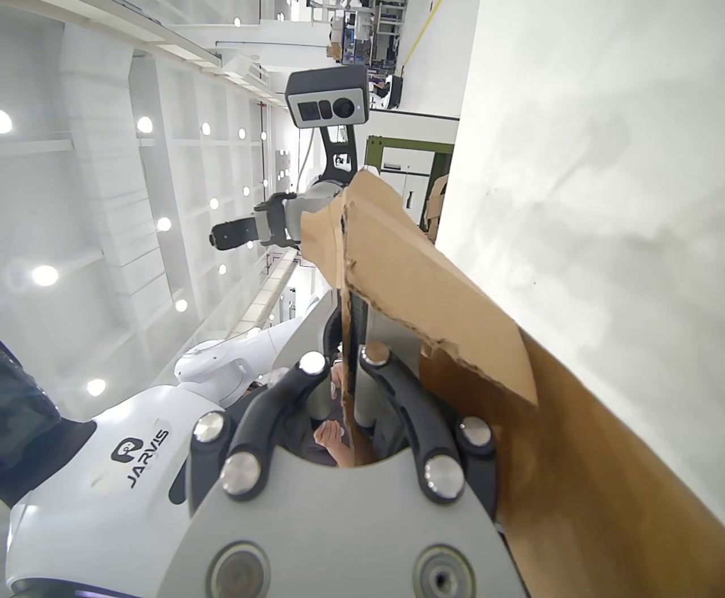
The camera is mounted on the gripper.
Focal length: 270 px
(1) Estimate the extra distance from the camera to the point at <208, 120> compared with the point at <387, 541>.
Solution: Depth difference is 5451mm.
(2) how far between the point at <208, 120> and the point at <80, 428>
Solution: approx 6897mm
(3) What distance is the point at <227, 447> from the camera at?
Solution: 68mm.
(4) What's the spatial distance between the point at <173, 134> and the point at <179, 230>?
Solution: They're about 1734mm apart.
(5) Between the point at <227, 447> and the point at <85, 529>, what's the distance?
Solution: The distance is about 377mm.
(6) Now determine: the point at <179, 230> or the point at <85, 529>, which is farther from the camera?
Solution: The point at <179, 230>.
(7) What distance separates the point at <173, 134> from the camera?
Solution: Looks like 4719mm.
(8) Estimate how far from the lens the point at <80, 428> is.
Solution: Close to 358mm.
